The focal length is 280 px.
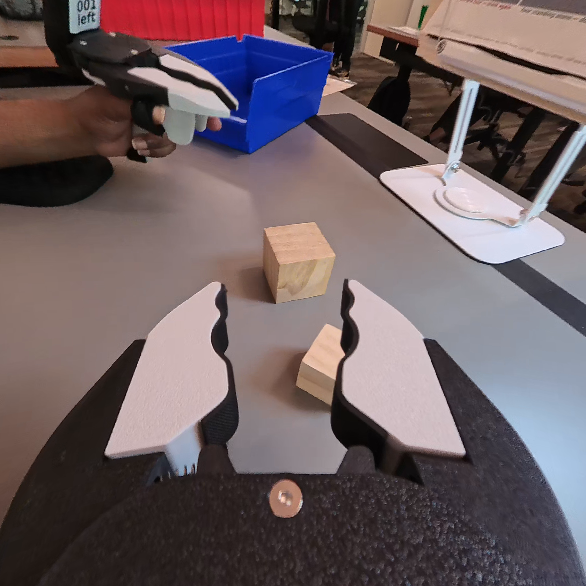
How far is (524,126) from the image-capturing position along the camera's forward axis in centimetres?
159.6

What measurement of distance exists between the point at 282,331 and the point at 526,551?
20.6 centimetres

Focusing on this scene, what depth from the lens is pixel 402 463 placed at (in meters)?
0.062

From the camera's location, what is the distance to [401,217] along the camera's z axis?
0.388 metres

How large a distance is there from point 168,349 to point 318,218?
31.3 cm

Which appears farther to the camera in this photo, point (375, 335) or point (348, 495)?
point (375, 335)

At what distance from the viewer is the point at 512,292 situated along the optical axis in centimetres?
31.0

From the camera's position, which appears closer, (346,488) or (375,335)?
(346,488)

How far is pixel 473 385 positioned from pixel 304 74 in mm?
582

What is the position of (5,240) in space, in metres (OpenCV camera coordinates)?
(-0.297, -0.053, 0.286)

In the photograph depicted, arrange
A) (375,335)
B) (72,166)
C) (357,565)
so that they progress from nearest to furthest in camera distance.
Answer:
(357,565), (375,335), (72,166)

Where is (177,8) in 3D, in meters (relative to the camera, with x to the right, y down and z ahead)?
(-0.268, -0.656, 0.669)

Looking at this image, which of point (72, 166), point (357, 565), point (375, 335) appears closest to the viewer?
point (357, 565)

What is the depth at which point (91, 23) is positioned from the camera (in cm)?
27.0

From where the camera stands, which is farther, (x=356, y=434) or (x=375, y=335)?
(x=375, y=335)

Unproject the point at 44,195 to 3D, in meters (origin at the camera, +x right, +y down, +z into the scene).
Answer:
(-0.287, -0.111, 0.323)

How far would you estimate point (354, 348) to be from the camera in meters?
0.089

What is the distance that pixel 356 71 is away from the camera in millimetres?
4113

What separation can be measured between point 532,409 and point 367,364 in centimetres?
22.8

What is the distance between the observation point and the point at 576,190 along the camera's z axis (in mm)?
2190

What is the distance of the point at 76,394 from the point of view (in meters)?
0.193

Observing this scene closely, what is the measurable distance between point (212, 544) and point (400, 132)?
2.344 feet

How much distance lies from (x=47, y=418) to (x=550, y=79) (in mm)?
478
